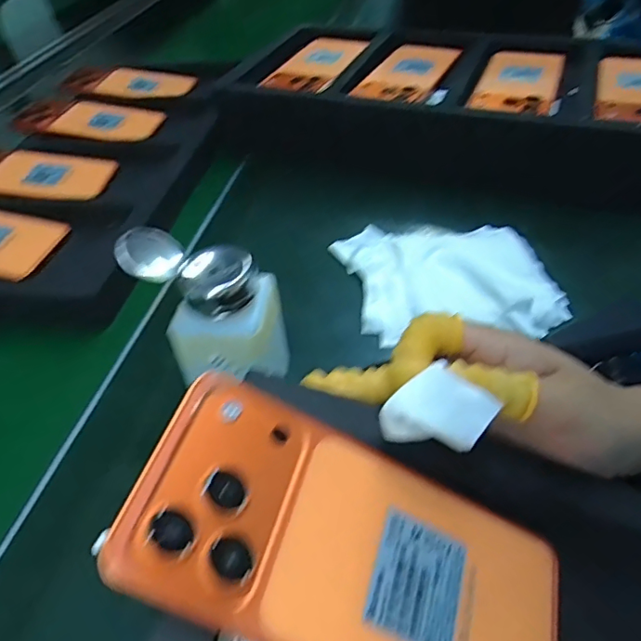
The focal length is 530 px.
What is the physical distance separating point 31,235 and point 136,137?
0.20 meters

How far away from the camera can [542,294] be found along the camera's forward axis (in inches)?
14.67

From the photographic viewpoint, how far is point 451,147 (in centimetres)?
49.5

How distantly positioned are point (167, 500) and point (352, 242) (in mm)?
321

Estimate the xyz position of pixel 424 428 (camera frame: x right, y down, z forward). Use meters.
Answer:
(0.038, 0.039, 0.193)

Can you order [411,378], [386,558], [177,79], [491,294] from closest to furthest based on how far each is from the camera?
[386,558]
[411,378]
[491,294]
[177,79]

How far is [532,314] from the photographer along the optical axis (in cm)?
36.1

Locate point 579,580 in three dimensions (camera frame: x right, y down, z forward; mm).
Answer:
(105, 105, 215)

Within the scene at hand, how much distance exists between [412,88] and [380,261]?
243 millimetres

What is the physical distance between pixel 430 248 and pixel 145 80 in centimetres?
49.4

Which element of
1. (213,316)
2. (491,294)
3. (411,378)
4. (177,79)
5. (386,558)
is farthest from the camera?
(177,79)

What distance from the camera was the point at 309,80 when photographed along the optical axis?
23.12 inches

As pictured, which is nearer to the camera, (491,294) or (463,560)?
(463,560)

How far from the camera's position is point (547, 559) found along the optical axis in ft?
0.70

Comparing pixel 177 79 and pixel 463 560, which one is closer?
pixel 463 560

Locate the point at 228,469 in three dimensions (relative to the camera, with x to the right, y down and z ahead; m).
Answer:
(-0.031, 0.050, 0.180)

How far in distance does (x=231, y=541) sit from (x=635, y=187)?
44.4 cm

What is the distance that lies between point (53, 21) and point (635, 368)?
2758mm

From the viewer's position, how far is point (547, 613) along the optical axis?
0.20 meters

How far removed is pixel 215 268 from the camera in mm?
282

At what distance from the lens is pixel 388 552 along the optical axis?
0.19m

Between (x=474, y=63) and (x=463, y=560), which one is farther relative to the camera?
(x=474, y=63)

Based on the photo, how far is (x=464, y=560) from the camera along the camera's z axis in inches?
7.84
